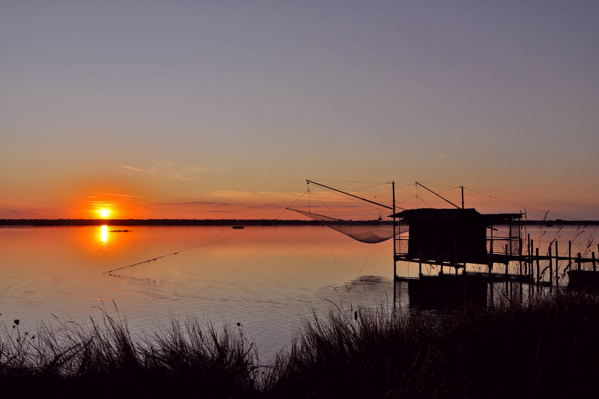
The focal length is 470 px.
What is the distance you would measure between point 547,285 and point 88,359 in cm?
2098

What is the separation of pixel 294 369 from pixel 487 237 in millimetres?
25161

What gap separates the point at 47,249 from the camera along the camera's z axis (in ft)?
161

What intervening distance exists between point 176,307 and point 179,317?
8.69 ft

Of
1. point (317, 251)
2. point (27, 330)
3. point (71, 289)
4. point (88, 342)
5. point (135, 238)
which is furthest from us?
point (135, 238)

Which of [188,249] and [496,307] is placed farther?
[188,249]

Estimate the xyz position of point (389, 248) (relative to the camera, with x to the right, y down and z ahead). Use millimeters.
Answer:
(11402, 6217, 59469)

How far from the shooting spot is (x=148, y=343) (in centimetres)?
720

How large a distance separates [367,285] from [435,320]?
11.6 meters

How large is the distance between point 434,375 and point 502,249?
2451 centimetres

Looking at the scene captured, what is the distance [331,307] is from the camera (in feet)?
54.0

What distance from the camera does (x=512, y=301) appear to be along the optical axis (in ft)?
24.5

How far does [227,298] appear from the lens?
799 inches

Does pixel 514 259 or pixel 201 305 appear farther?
pixel 514 259

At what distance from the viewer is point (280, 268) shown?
110 ft

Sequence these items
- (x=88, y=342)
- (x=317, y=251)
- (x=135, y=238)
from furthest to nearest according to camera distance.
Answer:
(x=135, y=238) → (x=317, y=251) → (x=88, y=342)

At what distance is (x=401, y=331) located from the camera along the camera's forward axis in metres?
6.57

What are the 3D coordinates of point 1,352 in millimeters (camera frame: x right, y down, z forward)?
(-3542, 1815, 5605)

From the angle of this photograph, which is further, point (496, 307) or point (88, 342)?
point (496, 307)

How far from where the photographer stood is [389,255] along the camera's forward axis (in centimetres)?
4762

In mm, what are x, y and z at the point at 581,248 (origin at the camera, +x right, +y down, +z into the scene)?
(25121, 4362, 42062)

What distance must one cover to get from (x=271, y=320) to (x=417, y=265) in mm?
24495

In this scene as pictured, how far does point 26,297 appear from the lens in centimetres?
2002
